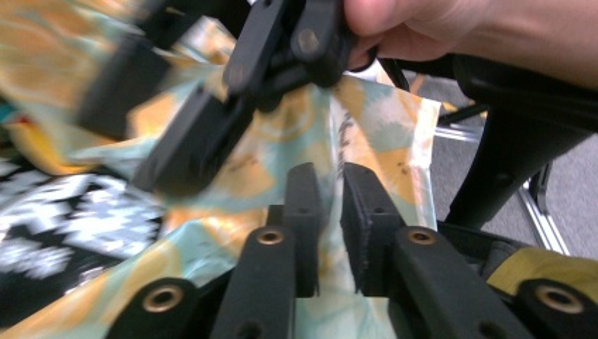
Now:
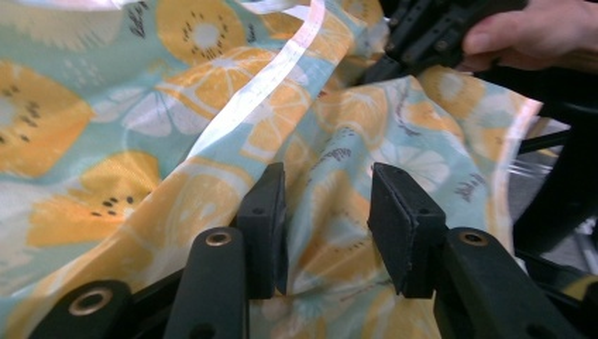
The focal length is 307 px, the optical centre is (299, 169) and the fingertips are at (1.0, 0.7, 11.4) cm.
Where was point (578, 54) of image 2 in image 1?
[482, 31]
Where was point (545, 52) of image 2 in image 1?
[446, 30]
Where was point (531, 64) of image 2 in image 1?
[426, 50]
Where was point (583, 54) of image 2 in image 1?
[486, 31]
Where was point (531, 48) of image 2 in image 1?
[428, 24]
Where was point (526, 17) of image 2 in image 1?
out of view
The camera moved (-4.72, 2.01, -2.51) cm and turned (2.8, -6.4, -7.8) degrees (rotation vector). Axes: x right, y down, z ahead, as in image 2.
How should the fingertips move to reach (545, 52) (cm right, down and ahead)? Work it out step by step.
In image 1: (446, 30)
Lens distortion: small
Without the rotation = (446, 30) rotated by (-2.8, 6.4, 7.8) degrees = (505, 64)
Disparity in x = 505 - 545 = -40 px
Pixels from centre = 505 - 299 = 206 px
Depth = (focal length * move right - pixels from centre * move ahead) / disparity = (307 * (-4.72) - 206 * (-2.51)) / (-40) = (-1449.04 - (-517.06)) / (-40) = -931.98 / (-40) = 23.3 cm
Right of the camera ≈ 18.9 cm
Down from the camera ≈ -9.0 cm
Offset = (right, down, depth) - fingertips = (18.9, -9.0, 23.3) - (1.0, 0.7, 11.4) = (17.9, -9.7, 11.9) cm
Would closing now pinch that exact spot? no
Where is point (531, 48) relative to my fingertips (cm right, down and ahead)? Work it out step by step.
In image 1: (428, 24)
Lens distortion: small
Without the rotation = (428, 24) rotated by (-2.8, 6.4, 7.8) degrees = (486, 56)
Disparity in x = 486 - 531 = -45 px
Pixels from centre = 486 - 299 = 187 px
Depth = (focal length * move right - pixels from centre * move ahead) / disparity = (307 * (-4.72) - 187 * (-2.51)) / (-45) = (-1449.04 - (-469.37)) / (-45) = -979.67 / (-45) = 21.8 cm
Right of the camera ≈ 16.6 cm
Down from the camera ≈ -8.7 cm
Offset = (right, down, depth) - fingertips = (16.6, -8.7, 21.8) - (1.0, 0.7, 11.4) = (15.6, -9.4, 10.4) cm
Would closing now pinch that exact spot? no
